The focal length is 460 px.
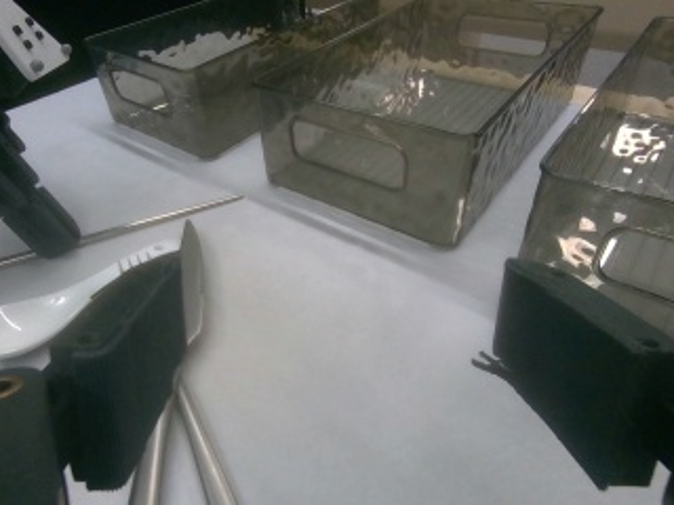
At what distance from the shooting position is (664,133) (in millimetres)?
380

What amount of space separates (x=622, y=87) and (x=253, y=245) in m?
0.28

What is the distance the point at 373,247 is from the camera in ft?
0.94

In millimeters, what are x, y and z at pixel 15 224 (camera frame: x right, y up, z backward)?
(-196, 17, -262)

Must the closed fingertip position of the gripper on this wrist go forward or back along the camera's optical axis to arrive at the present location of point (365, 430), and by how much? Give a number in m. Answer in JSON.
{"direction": "forward", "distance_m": 0.086}

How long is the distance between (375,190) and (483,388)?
0.13m

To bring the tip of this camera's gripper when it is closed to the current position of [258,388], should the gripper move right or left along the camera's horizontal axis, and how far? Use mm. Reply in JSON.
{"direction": "left", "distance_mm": 37}

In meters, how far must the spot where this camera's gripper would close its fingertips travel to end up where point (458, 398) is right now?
0.13

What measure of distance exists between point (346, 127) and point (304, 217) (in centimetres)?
7.2

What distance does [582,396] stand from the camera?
80mm

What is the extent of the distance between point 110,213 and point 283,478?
233 mm

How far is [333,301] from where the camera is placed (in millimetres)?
254

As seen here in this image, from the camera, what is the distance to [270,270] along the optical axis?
273 mm

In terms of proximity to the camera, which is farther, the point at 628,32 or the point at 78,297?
the point at 628,32

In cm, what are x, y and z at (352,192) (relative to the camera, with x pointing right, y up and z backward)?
(0.9, 3.8, -29.5)

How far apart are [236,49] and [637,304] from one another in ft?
1.00

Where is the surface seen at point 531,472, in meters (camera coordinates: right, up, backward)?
(0.076, -0.087, -0.187)

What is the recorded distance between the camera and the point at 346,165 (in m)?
0.29

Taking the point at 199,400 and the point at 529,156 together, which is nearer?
the point at 199,400

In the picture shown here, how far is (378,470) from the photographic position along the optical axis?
18.7 cm

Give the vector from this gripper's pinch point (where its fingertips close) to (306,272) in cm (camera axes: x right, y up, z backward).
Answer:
(-1.8, -0.3, -15.9)

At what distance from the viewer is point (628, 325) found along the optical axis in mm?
77

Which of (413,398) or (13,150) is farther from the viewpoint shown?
(13,150)

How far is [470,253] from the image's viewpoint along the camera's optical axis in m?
0.28

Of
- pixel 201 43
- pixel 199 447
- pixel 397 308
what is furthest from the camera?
pixel 201 43

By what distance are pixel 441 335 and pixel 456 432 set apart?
0.169 ft

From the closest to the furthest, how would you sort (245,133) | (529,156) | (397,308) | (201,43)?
(397,308) < (529,156) < (245,133) < (201,43)
